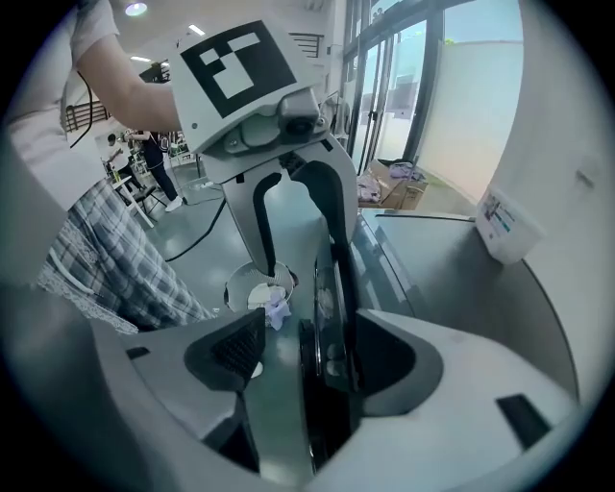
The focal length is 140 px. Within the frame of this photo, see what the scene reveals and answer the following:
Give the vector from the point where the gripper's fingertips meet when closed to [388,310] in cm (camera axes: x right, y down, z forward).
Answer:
(8.1, 1.3, 1.4)

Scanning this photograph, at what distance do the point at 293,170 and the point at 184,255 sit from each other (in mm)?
1677

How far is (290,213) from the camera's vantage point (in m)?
1.599

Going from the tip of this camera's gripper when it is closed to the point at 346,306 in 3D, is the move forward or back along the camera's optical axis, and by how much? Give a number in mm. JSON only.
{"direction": "forward", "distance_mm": 22}

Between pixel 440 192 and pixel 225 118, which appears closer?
pixel 225 118

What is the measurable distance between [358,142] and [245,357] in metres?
3.139

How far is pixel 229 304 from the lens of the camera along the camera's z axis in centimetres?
65.0

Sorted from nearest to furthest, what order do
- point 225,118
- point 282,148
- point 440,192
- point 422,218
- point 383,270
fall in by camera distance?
1. point 225,118
2. point 282,148
3. point 383,270
4. point 422,218
5. point 440,192

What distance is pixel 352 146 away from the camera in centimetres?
257.1

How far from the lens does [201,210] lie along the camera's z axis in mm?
1713

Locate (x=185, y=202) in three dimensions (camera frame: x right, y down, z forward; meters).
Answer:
(-2.007, -0.632, 1.882)

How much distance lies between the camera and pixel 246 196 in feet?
0.361

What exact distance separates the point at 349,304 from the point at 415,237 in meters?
0.141

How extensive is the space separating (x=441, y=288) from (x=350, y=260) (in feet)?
0.358

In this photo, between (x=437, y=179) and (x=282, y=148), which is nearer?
(x=282, y=148)

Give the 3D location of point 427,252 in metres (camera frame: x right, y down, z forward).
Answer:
(0.154, 0.014, 0.161)

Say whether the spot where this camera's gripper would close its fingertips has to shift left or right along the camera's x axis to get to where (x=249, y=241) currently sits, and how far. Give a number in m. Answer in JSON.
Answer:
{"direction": "left", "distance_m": 0.045}

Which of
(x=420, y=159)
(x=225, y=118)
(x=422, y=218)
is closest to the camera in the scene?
(x=225, y=118)

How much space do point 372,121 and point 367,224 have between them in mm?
2523

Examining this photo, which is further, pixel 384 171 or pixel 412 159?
pixel 412 159

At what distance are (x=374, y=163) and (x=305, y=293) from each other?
1.313m

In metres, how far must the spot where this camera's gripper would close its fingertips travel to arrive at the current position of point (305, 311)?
0.919

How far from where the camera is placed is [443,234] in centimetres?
19.1

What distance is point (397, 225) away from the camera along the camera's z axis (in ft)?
0.657

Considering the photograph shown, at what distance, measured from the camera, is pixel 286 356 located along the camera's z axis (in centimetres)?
74.4

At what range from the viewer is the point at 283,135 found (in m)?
0.092

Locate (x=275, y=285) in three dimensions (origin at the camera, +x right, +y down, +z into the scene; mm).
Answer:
(-252, 323, 1009)
